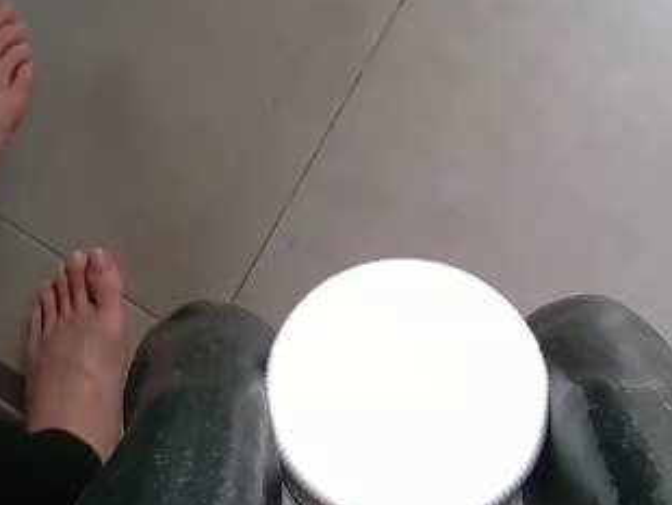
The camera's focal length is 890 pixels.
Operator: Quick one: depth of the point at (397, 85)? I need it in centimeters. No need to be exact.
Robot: about 66 cm
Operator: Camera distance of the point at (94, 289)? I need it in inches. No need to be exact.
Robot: about 26 in
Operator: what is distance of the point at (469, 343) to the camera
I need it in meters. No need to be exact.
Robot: about 0.08 m
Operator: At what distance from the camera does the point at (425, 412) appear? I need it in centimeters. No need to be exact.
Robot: about 8 cm
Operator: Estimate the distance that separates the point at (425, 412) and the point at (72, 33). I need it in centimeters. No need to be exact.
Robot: about 72 cm
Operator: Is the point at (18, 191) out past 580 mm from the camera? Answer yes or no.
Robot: yes
